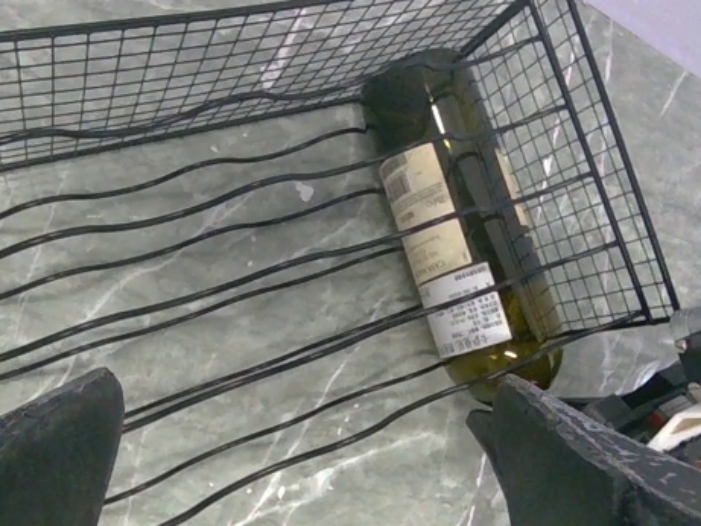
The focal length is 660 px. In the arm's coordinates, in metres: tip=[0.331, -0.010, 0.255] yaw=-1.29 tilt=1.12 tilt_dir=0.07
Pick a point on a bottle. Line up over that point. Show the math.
Bottle: pixel (458, 237)
Spot straight below the gripper: (147, 407)
Offset right in the picture ~ 0.161 m
Offset up in the picture ~ 0.100 m
Picture right, in the arm's axes = (cos(yaw), sin(yaw)) = (cos(-1.29), sin(-1.29)) = (0.277, -0.961)
Picture up, in the arm's axes = (-sin(yaw), cos(yaw)) = (0.961, 0.277)
Move = offset right * picture right + offset up * picture up = 0.161 * (0.277, -0.961) + 0.100 * (0.961, 0.277) = (0.141, -0.127) m
Goal = tip + move = (0.331, -0.010) + (0.141, -0.127) = (0.472, -0.137) m
Length of the move = sqrt(0.141**2 + (-0.127)**2) = 0.190 m
Lined up before the move (within 0.02 m)? 0.190 >= 0.02, so no
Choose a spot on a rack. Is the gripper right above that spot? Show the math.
Rack: pixel (148, 70)
Spot straight below the gripper: (147, 407)
Offset right in the picture ~ -0.013 m
Offset up in the picture ~ 0.203 m
Picture right, in the arm's axes = (cos(yaw), sin(yaw)) = (cos(-1.29), sin(-1.29)) = (0.277, -0.961)
Picture up, in the arm's axes = (-sin(yaw), cos(yaw)) = (0.961, 0.277)
Move = offset right * picture right + offset up * picture up = -0.013 * (0.277, -0.961) + 0.203 * (0.961, 0.277) = (0.191, 0.069) m
Goal = tip + move = (0.331, -0.010) + (0.191, 0.069) = (0.522, 0.059) m
Length of the move = sqrt(0.191**2 + 0.069**2) = 0.203 m
Lined up (within 0.02 m)? 0.203 >= 0.02, so no
